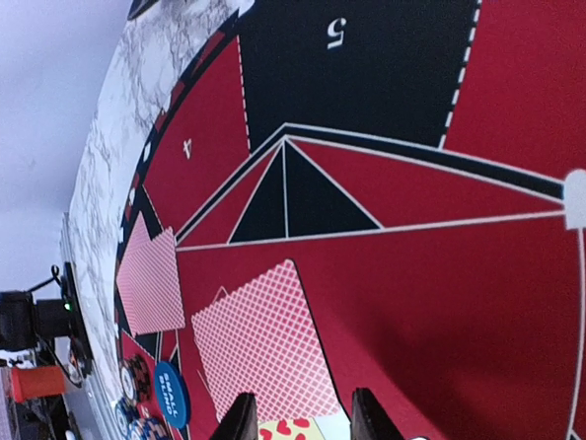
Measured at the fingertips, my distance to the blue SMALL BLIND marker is 14.5 cm.
